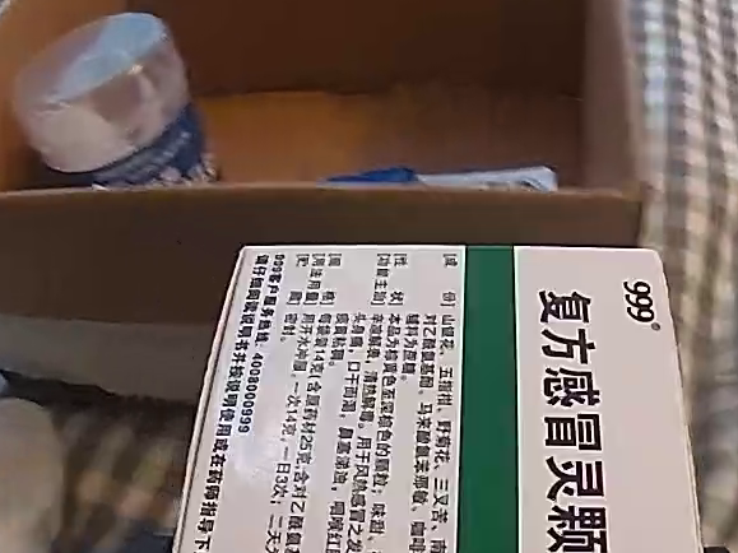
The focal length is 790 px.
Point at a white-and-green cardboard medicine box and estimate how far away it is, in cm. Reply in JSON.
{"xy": [439, 469], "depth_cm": 11.4}
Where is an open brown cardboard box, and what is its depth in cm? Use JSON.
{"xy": [297, 87], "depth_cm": 36.5}
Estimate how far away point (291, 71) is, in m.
0.357
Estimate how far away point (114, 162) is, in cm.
25.6
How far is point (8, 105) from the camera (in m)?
0.250
